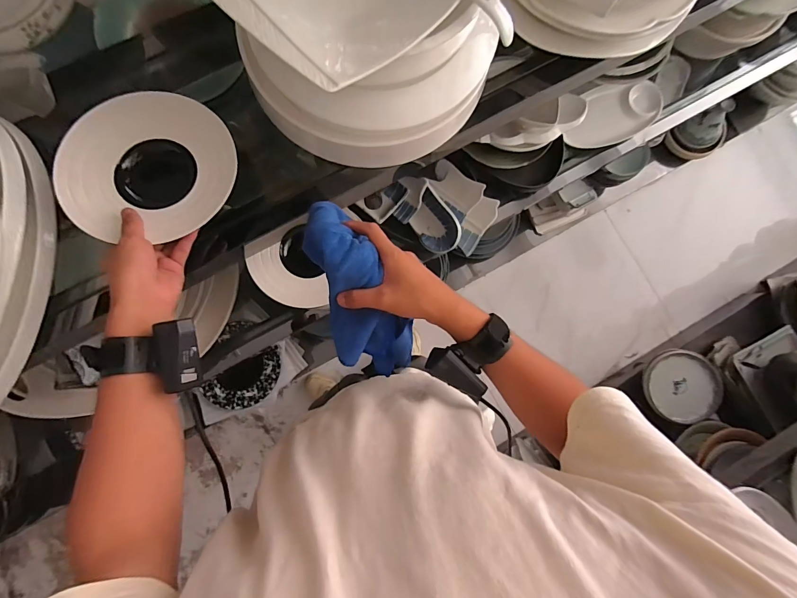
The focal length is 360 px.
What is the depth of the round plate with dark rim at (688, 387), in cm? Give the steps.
Edge pixels: (642, 386), (723, 386)
Actual size ≈ 27.7 cm
Apparent size = 723 − 642 = 81 px
Distance = focal length × actual size ÷ apparent size = 360 × 27.7 ÷ 81 = 123.1 cm
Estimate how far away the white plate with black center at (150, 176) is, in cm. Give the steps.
Edge pixels: (52, 167), (237, 167)
Actual size ≈ 21.8 cm
Apparent size = 237 − 52 = 185 px
Distance = focal length × actual size ÷ apparent size = 360 × 21.8 ÷ 185 = 42.4 cm
